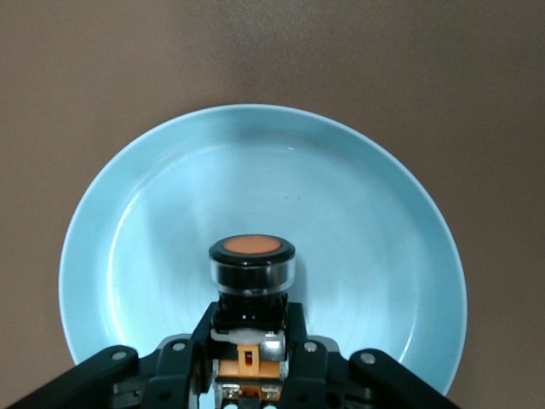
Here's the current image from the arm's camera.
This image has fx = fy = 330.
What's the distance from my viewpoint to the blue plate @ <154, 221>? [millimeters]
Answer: 160 millimeters
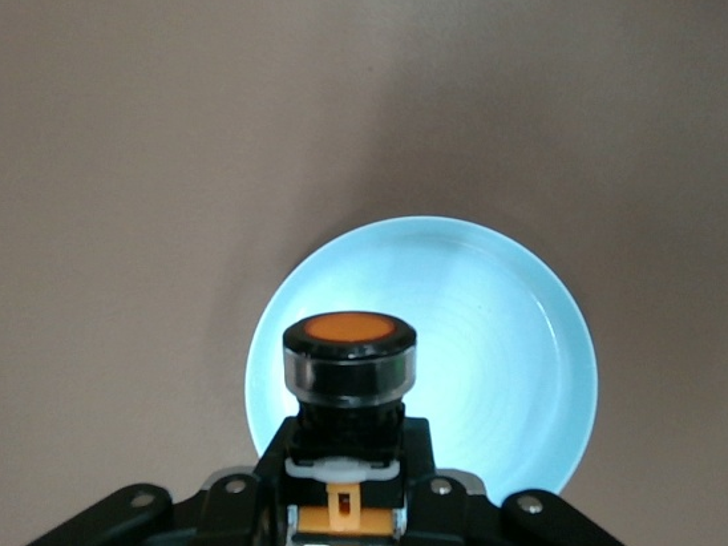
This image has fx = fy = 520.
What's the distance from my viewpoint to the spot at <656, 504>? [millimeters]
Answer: 292 millimeters
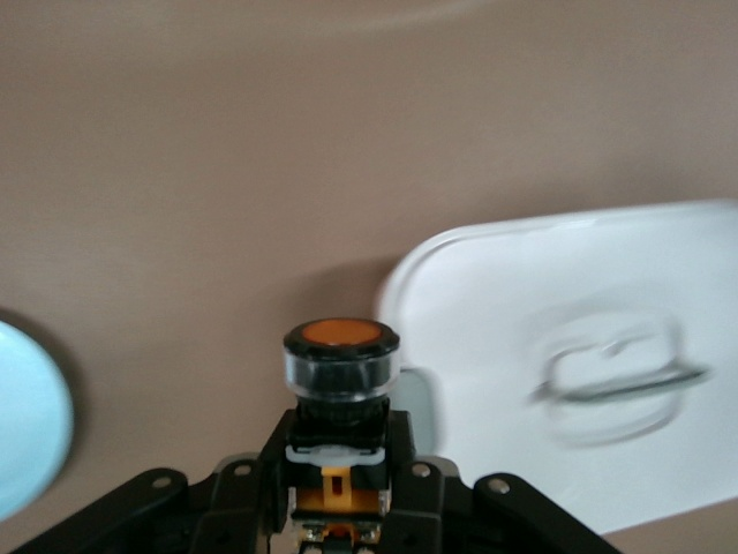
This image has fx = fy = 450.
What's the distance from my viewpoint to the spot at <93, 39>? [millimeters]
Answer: 375 millimeters
